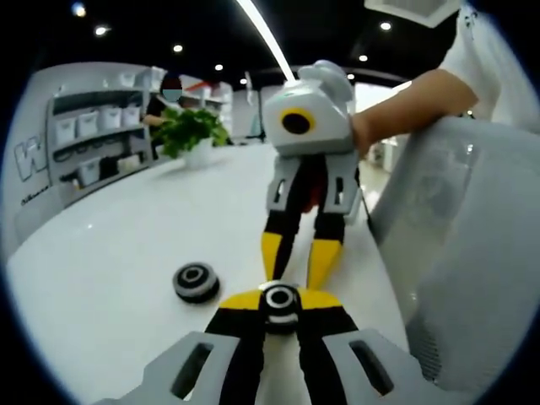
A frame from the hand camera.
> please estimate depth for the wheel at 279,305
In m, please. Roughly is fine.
Roughly 0.11 metres from the viewpoint.
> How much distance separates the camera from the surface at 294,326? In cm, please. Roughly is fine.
Roughly 10 centimetres.
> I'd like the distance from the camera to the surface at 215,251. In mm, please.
The surface at 215,251 sits about 203 millimetres away.
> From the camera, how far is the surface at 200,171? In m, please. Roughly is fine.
Depth: 0.66 metres.
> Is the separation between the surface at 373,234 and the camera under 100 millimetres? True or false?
false
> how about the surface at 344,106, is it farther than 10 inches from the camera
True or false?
false
